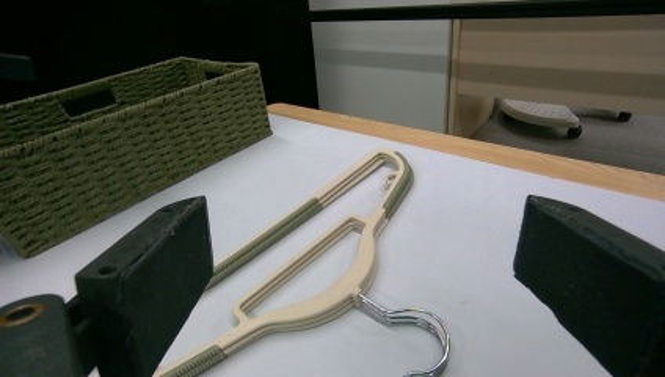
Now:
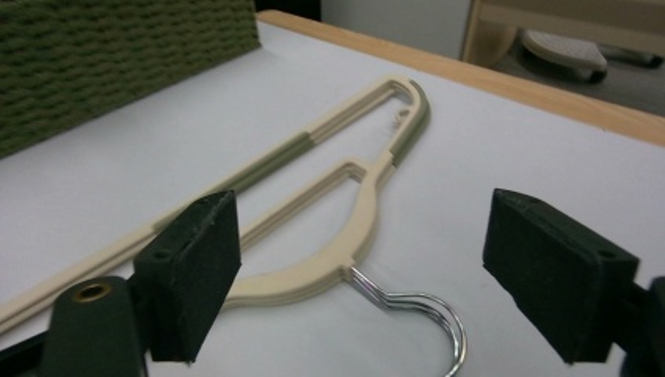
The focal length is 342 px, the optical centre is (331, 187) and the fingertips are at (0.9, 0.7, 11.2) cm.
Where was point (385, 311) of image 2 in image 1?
[388, 327]
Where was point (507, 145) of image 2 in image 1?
[477, 196]
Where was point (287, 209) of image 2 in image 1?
[305, 257]
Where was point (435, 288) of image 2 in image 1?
[425, 306]
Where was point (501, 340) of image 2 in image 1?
[478, 339]
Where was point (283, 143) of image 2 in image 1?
[297, 208]
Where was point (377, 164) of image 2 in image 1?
[373, 217]
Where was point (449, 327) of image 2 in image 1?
[436, 330]
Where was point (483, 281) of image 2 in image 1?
[465, 299]
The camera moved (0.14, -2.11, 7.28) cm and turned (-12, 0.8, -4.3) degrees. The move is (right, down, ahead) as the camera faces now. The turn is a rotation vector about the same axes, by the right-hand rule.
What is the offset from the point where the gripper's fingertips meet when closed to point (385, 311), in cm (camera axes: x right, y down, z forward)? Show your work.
Same point in image 1: (388, 327)
Lens distortion: small
Corrected for the turn = (388, 327) rotated by (12, -0.8, 4.3) degrees = (372, 252)
Parallax in y = 252 - 311 = -59 px
Pixels from centre = 252 - 187 = 65 px
Depth = (focal length * move down - pixels from centre * move ahead) / parallax = (342 * (-2.11) - 65 * 7.28) / (-59) = (-721.62 - 473.2) / (-59) = -1194.82 / (-59) = 20.3 cm
Right of the camera = (x - centre x) * depth / focal length = (385 - 331) * 20.3 / 342 = 3.2 cm
Down from the camera = (y - centre y) * depth / focal length = (311 - 187) * 20.3 / 342 = 7.4 cm
Offset = (right, down, depth) - fingertips = (3.2, 7.4, 20.3) - (0.9, 0.7, 11.2) = (2.3, 6.7, 9.1) cm
Would the fingertips close on that exact spot? no
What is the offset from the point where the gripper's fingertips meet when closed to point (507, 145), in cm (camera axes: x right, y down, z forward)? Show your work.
Same point in image 1: (477, 196)
Lens distortion: small
Corrected for the turn = (477, 196) rotated by (12, -0.8, 4.3) degrees = (475, 135)
Parallax in x = 475 - 507 = -32 px
Pixels from centre = 475 - 331 = 144 px
Depth = (focal length * move right - pixels from centre * move ahead) / parallax = (342 * 0.14 - 144 * 7.28) / (-32) = (47.88 - 1048.32) / (-32) = -1000.44 / (-32) = 31.3 cm
Right of the camera = (x - centre x) * depth / focal length = (507 - 331) * 31.3 / 342 = 16.1 cm
Down from the camera = (y - centre y) * depth / focal length = (145 - 187) * 31.3 / 342 = -3.8 cm
Offset = (right, down, depth) - fingertips = (16.1, -3.8, 31.3) - (0.9, 0.7, 11.2) = (15.2, -4.5, 20.1) cm
Would the fingertips close on that exact spot? no
